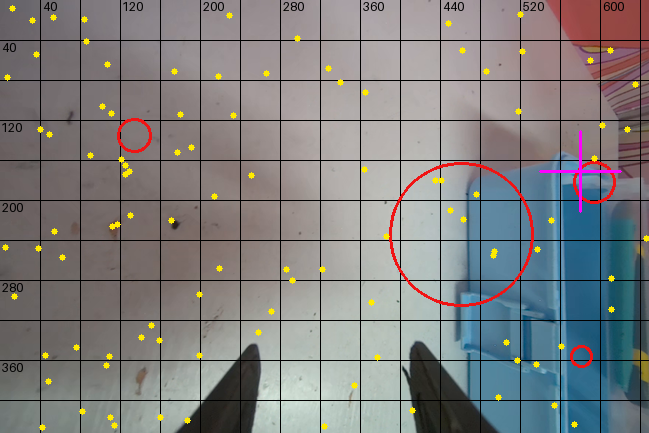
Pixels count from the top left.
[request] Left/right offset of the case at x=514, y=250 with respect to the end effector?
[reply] Right by 0.150 meters
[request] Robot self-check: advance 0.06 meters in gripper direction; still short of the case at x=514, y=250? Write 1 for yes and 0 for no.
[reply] 1
